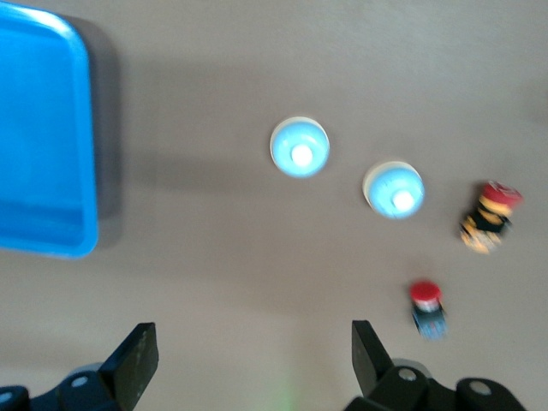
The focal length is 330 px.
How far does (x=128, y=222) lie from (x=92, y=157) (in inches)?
3.89

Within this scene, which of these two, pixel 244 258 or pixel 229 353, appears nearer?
pixel 244 258

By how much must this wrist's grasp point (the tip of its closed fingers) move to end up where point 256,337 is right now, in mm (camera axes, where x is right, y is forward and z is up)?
(-19, 331, -136)

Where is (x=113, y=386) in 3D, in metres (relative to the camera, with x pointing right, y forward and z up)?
(-0.055, 0.111, -0.061)

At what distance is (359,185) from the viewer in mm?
390

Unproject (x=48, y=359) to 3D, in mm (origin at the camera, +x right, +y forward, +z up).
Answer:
(-361, 520, -242)

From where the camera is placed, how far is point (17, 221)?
0.403 metres

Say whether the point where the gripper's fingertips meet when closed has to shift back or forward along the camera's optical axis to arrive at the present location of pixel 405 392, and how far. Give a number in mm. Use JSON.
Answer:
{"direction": "back", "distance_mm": 68}

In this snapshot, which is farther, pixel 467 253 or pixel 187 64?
pixel 467 253

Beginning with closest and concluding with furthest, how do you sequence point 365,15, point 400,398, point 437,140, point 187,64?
point 400,398
point 365,15
point 187,64
point 437,140

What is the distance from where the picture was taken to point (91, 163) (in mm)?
347

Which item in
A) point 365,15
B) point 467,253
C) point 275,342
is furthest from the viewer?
point 275,342

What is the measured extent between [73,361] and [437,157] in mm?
608

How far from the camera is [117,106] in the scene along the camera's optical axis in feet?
1.157

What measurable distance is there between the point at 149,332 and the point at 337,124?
289 millimetres

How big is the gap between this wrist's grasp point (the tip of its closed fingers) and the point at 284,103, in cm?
25.3

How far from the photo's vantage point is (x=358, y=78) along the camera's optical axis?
340 millimetres

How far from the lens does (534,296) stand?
1.498ft

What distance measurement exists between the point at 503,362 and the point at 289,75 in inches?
21.14

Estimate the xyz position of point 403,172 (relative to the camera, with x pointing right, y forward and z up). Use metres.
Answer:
(0.136, 0.353, 0.037)

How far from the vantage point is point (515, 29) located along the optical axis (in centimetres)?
31.9

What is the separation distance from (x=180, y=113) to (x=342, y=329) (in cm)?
36.8

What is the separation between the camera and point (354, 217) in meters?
0.408

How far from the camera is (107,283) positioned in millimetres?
454

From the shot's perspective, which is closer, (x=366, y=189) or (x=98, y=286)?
(x=366, y=189)

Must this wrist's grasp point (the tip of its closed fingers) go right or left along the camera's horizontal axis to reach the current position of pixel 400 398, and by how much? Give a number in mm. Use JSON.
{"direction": "right", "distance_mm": 46}

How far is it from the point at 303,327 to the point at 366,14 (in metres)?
0.402
